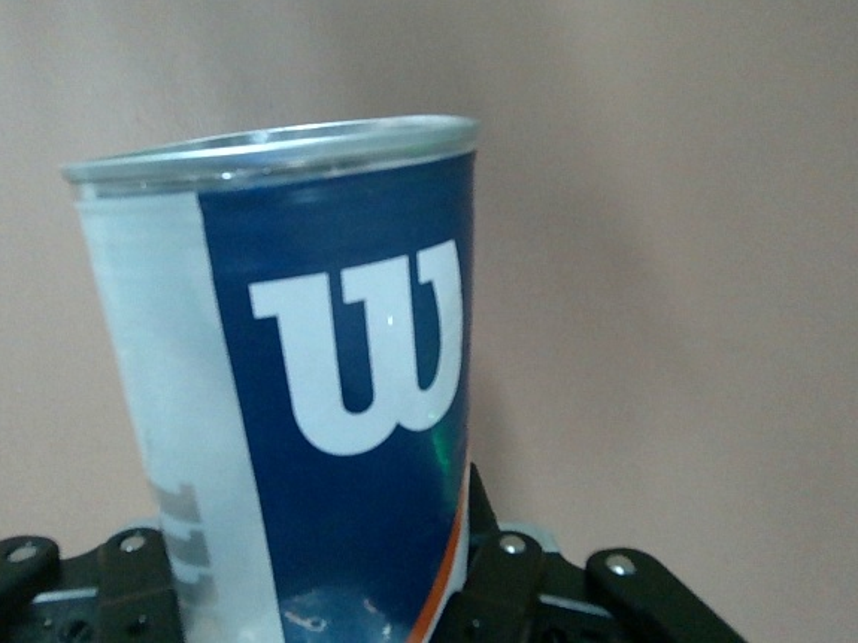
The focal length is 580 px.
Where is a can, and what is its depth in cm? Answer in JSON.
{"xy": [282, 269], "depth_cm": 7.5}
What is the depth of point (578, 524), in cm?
28.5
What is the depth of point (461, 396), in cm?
9.9
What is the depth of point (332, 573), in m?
0.09
